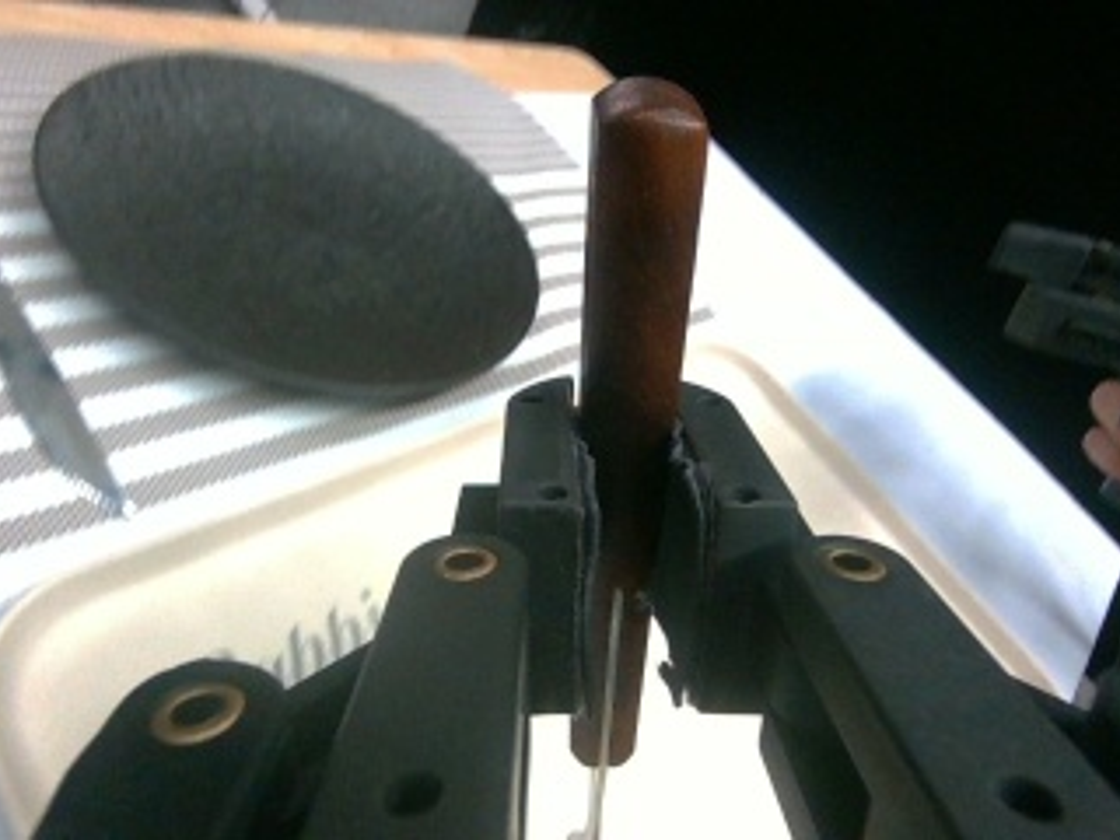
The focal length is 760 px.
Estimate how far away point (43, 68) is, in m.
0.338
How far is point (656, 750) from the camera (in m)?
0.263
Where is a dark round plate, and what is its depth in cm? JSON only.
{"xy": [271, 215], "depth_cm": 33.0}
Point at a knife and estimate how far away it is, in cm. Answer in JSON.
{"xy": [40, 393], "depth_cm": 24.1}
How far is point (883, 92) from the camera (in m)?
0.955
